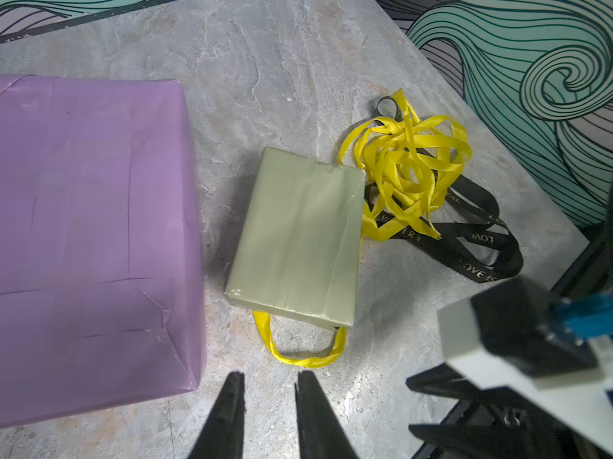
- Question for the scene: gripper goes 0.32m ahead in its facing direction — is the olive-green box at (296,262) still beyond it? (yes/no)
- no
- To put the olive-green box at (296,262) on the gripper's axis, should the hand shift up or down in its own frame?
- down
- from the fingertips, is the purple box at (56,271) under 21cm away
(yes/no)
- yes
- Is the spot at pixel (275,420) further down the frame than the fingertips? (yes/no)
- yes
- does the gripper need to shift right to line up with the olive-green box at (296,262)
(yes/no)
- yes
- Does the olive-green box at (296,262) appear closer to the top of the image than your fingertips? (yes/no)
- yes
